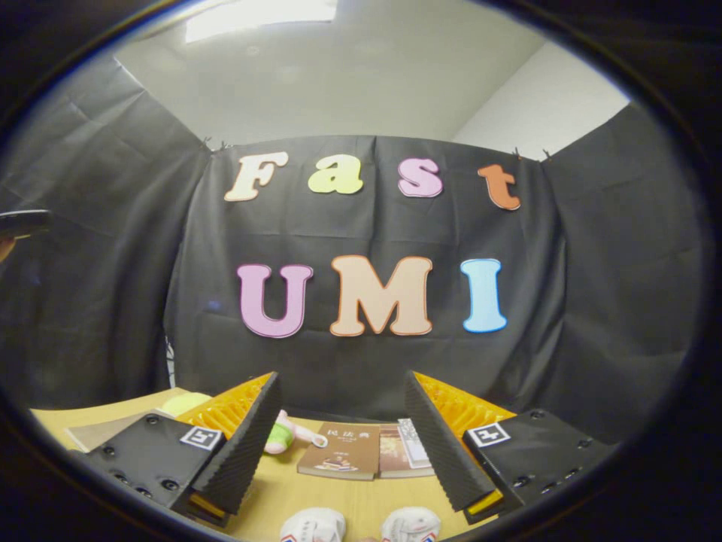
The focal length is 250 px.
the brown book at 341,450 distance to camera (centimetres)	44
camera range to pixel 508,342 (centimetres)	83
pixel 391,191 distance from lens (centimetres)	111
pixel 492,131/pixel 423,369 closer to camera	pixel 423,369
